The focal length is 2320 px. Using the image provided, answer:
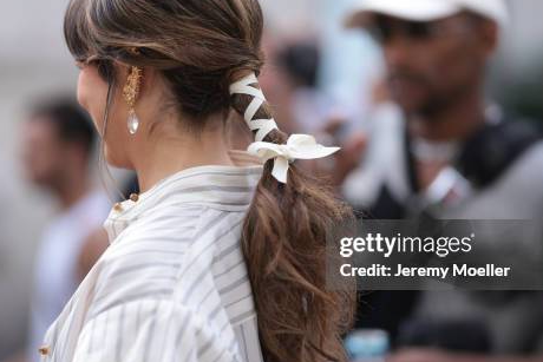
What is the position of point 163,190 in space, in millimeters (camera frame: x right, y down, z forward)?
(-170, 15, 3648)

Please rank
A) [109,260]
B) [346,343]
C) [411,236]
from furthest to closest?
[346,343] → [411,236] → [109,260]

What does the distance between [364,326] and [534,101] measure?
11.6 meters

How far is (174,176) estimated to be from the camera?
367 cm

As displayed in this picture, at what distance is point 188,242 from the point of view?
352 cm

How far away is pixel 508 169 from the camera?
6.00 meters

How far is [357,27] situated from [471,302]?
1.39 metres

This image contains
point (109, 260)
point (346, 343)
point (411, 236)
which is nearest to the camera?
point (109, 260)

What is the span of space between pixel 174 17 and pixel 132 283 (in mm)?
458

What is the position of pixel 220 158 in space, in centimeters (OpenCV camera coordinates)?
(-8, -4, 380)

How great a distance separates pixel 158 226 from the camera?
11.6ft

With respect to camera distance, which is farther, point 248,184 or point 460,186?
point 460,186

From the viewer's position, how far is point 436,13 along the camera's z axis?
6.42 m

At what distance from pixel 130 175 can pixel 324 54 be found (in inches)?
272

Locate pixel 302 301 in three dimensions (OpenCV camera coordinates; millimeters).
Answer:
(51, 197, 3791)

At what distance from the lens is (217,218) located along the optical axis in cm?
369

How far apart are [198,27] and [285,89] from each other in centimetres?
397

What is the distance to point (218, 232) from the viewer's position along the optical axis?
3.64 m

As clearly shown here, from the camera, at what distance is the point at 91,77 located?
3.73 meters

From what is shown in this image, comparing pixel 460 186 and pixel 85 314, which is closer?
pixel 85 314

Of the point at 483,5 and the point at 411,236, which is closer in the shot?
the point at 411,236

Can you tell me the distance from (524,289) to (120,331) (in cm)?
232

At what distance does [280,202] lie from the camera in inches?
147
